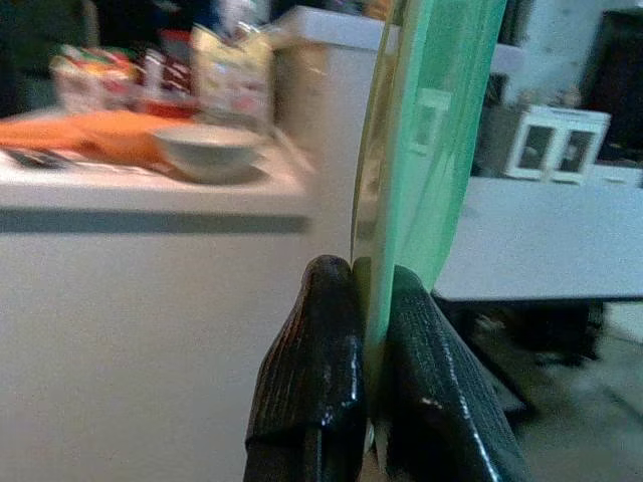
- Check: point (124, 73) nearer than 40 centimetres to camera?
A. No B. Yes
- A.
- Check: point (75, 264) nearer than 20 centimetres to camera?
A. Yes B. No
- B.
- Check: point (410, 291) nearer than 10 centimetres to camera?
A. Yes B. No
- A.
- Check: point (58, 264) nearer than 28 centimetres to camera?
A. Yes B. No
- B.
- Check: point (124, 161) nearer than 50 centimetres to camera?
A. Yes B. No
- B.
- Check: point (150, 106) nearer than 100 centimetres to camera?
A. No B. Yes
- B.
